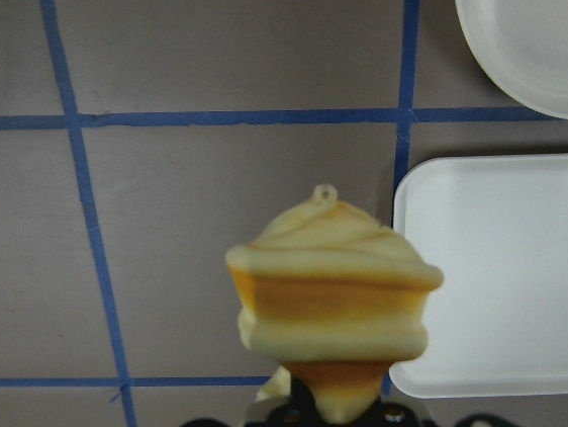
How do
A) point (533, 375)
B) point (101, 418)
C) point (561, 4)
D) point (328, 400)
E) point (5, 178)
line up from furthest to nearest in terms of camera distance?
1. point (101, 418)
2. point (533, 375)
3. point (5, 178)
4. point (561, 4)
5. point (328, 400)

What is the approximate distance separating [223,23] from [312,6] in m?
0.06

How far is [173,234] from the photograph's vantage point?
374mm

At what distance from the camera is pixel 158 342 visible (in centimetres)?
41.6

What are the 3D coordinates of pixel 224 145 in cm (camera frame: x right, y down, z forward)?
(-4.3, -5.0, 34.4)

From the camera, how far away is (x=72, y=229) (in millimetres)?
375

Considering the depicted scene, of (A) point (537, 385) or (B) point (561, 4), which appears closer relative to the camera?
(B) point (561, 4)

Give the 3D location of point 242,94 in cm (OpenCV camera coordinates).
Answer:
(-2.9, -8.3, 32.9)

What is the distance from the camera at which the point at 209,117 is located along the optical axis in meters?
0.34

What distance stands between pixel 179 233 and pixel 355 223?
26.4 cm

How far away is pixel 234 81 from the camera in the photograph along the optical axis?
1.068ft

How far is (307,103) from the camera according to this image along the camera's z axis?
0.33m

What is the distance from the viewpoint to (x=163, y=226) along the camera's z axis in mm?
371

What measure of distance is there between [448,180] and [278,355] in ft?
0.86

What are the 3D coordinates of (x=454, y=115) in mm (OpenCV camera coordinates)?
(120, -69, 329)

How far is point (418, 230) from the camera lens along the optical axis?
0.36 m

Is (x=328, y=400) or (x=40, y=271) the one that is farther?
(x=40, y=271)

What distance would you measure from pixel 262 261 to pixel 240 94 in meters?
0.23

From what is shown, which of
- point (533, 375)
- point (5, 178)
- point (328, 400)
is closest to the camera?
point (328, 400)

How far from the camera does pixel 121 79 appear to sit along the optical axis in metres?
0.33

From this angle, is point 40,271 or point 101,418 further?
point 101,418

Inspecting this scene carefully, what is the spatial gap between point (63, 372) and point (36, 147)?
0.695ft

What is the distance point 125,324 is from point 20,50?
0.750 feet
